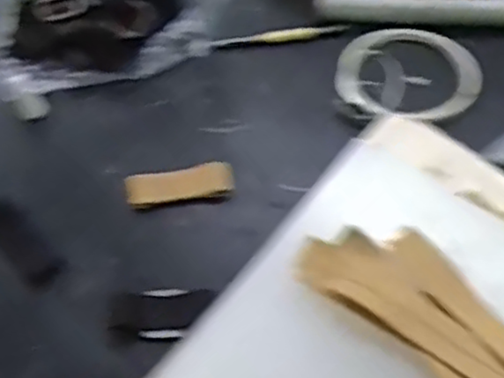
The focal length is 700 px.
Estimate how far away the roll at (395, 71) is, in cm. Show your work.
Edge pixels: (334, 71), (483, 80)
True size ≈ 10.0 cm
Size in pixels = √((483 - 334)² + (80 - 71)²) = 149 px
Depth = focal length × true size / size in pixels = 700 × 10.0 / 149 = 47.0 cm
